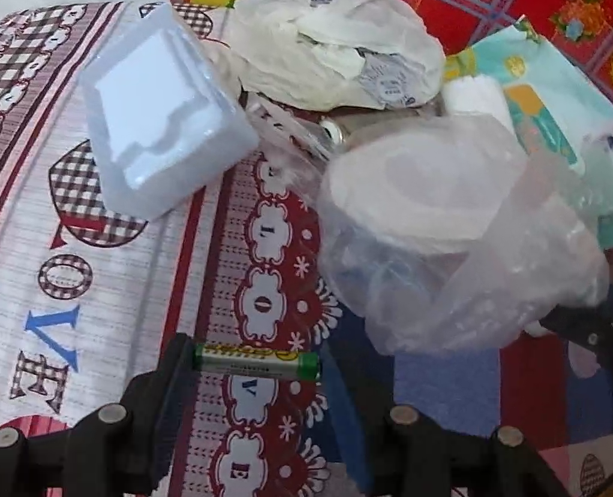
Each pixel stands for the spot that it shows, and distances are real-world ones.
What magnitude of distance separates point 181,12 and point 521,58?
0.975 feet

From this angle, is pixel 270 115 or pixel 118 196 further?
pixel 270 115

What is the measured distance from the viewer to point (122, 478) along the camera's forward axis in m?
0.06

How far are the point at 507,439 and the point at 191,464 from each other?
0.12 meters

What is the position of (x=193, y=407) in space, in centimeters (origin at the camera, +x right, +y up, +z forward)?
(-4.7, -6.9, 14.3)

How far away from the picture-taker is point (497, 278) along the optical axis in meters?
0.10

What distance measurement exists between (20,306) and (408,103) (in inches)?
10.24

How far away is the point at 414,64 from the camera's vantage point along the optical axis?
224 millimetres

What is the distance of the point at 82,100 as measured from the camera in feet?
0.65

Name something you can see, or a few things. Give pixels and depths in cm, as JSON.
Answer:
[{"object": "battery", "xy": [257, 359], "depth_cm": 11.6}]

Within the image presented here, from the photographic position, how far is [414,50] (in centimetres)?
21.9

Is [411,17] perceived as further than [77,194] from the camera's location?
Yes

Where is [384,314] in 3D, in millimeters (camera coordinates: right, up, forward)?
(31, -25, 139)

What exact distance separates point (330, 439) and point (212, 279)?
0.310 feet

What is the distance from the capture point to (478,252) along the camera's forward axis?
0.338 ft

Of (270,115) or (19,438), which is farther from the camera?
(270,115)

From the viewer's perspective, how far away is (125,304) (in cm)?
15.4

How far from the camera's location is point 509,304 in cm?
10.0
